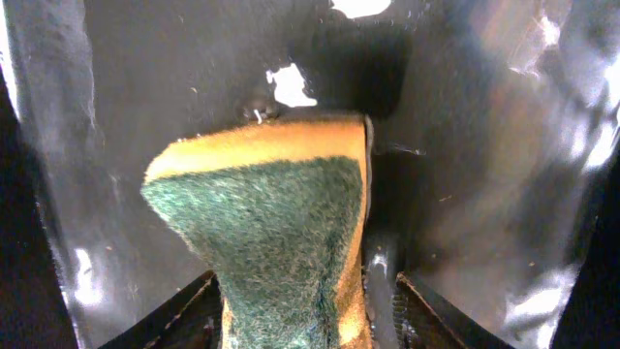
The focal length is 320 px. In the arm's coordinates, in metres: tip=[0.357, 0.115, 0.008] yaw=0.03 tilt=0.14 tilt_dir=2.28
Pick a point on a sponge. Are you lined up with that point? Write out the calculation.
Sponge: pixel (281, 241)
Spot straight below the gripper: (306, 288)
Offset right in the picture ≈ -0.004 m
Offset up in the picture ≈ 0.023 m
Picture right, in the arm's axes = (cos(yaw), sin(yaw)) = (cos(0.03), sin(0.03)) = (1.000, 0.030)
Picture up, in the arm's axes = (-sin(yaw), cos(yaw)) = (-0.030, 1.000)
Move = offset right · picture right + offset up · picture up = -0.004 · (1.000, 0.030) + 0.023 · (-0.030, 1.000) = (-0.005, 0.023) m
Goal = tip + move = (0.357, 0.115) + (-0.005, 0.023) = (0.352, 0.138) m
Distance to move = √((-0.005)² + 0.023²) = 0.024 m
Lined up (within 0.02 m)? 0.024 ≥ 0.02, so no
